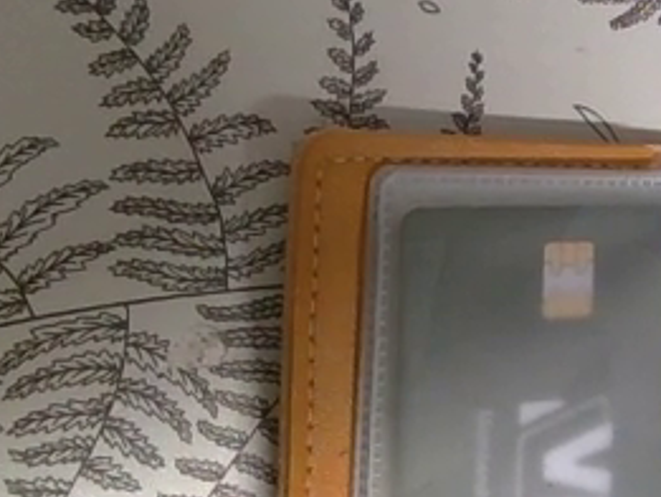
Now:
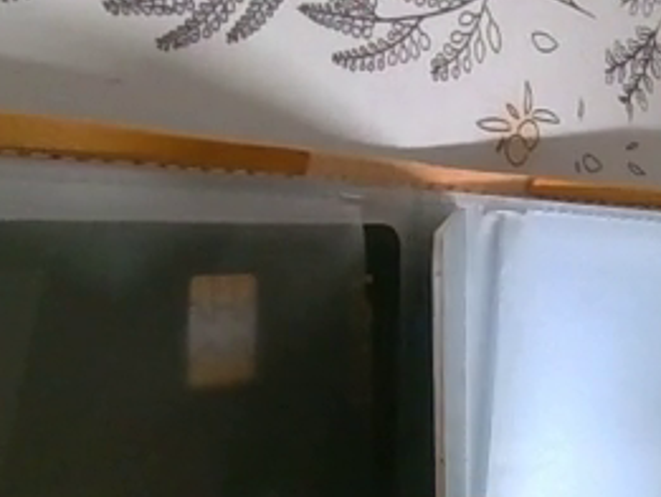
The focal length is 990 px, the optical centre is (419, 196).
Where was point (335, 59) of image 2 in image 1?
out of view
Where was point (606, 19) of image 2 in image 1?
out of view
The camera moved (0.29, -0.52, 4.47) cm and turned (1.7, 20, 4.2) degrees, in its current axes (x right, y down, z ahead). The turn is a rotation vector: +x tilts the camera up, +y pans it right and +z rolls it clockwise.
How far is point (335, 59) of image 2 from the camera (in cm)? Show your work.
In image 1: out of view, so can't triangulate
Estimated depth ≈ 13.0 cm
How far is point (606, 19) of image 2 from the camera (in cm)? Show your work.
In image 1: out of view, so can't triangulate
Estimated depth ≈ 17.3 cm
